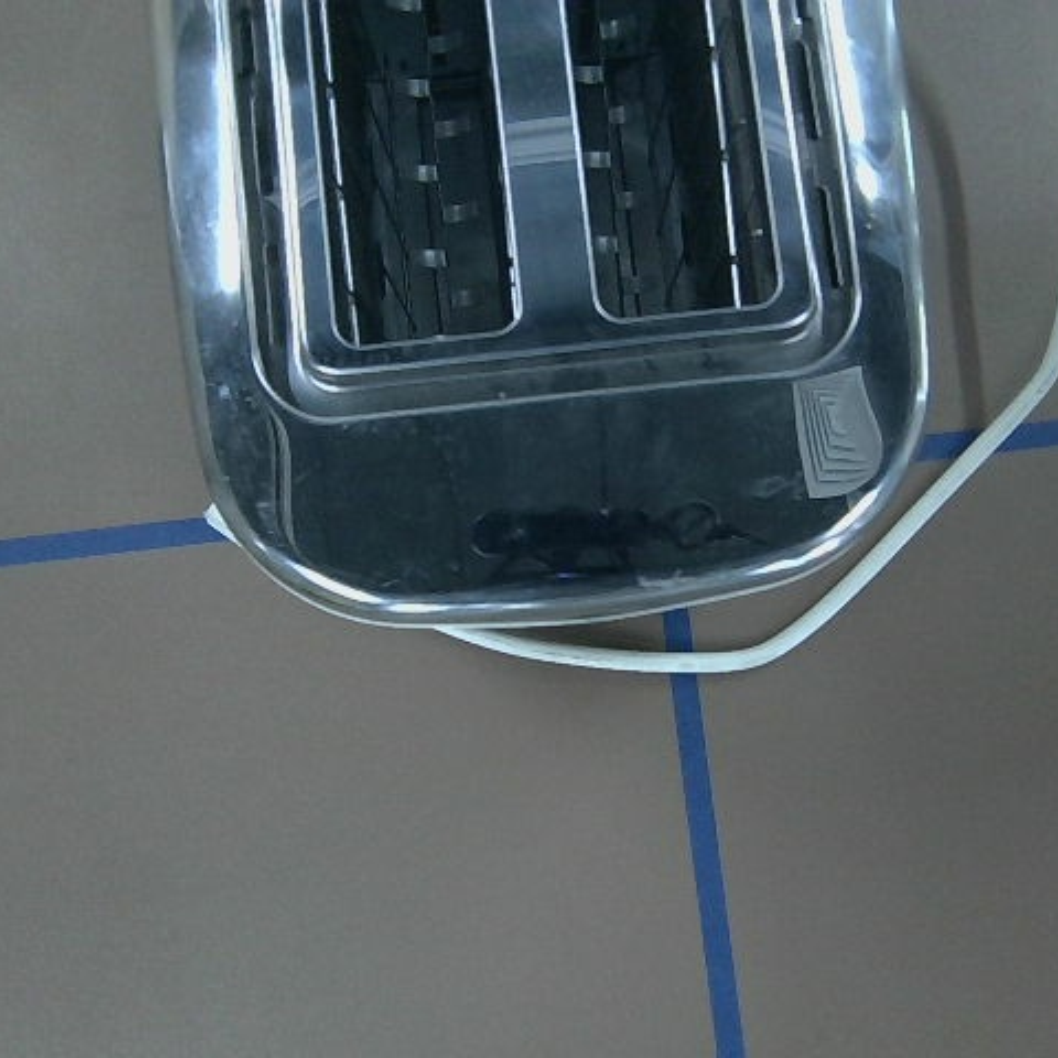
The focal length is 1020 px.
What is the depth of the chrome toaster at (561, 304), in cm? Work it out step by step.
Actual size ≈ 15.1 cm
Edges: (184, 321), (921, 289)
Size in pixels = √((921 − 184)² + (321 − 289)²) = 738 px
Depth = focal length × actual size ÷ size in pixels = 1020 × 15.1 ÷ 738 = 20.9 cm
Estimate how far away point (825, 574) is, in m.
0.383
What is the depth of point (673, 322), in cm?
20.7
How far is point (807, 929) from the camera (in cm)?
37.3
